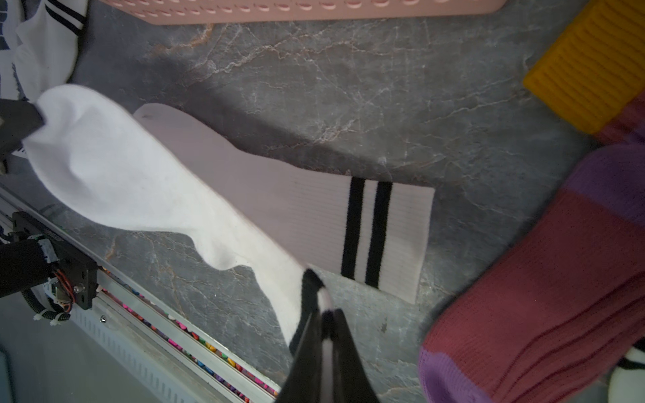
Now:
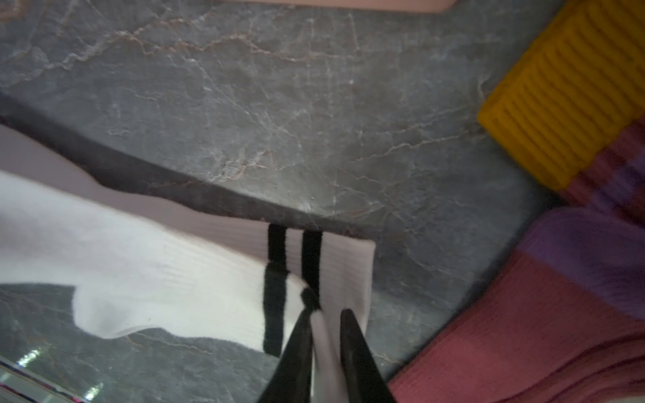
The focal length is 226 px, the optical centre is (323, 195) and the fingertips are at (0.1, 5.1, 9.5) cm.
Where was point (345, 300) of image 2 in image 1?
[406, 238]
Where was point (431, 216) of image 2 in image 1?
[485, 163]
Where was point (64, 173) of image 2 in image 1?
[211, 142]
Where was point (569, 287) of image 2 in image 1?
[612, 218]
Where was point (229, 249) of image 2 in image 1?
[320, 197]
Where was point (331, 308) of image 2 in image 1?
[394, 245]
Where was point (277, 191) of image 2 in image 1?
[361, 148]
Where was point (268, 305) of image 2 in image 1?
[347, 239]
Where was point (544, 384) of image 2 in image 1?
[593, 309]
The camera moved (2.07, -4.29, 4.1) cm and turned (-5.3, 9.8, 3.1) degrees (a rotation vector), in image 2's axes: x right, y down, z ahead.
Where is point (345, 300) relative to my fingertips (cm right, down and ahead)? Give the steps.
In image 1: (406, 238)
Lens distortion: small
Corrected for the turn = (406, 238) rotated by (5.3, -9.8, -3.1) degrees = (365, 212)
Disparity in y = 212 − 300 = -88 px
Pixels from centre = 212 − 195 = 17 px
Depth = (focal length × move down − pixels from centre × move ahead) / disparity = (226 × (-4.29) − 17 × 4.1) / (-88) = (-969.54 − 69.7) / (-88) = -1039.24 / (-88) = 11.8 cm
Right of the camera ≈ 1.1 cm
Down from the camera ≈ 5.1 cm
From the fingertips = (right, down, depth) − fingertips = (1.1, 5.1, 11.8) − (0.1, 5.1, 9.5) = (1.0, 0.0, 2.3) cm
Between the fingers? no
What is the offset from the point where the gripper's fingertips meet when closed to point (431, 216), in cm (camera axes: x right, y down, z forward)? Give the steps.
In image 1: (485, 163)
Lens distortion: small
Corrected for the turn = (485, 163) rotated by (5.3, -9.8, -3.1) degrees = (432, 138)
Disparity in y = 138 − 216 = -78 px
Pixels from centre = 138 − 195 = -57 px
Depth = (focal length × move down − pixels from centre × move ahead) / disparity = (226 × (-4.29) − (-57) × 4.1) / (-78) = (-969.54 − (-233.7)) / (-78) = -735.84 / (-78) = 9.4 cm
Right of the camera = (x − centre x) × depth / focal length = (431 − 323) × 9.4 / 226 = 4.5 cm
Down from the camera = (y − centre y) × depth / focal length = (216 − 195) × 9.4 / 226 = 0.9 cm
From the fingertips = (right, down, depth) − fingertips = (4.5, 0.9, 9.4) − (0.1, 5.1, 9.5) = (4.4, -4.2, -0.1) cm
Between the fingers? no
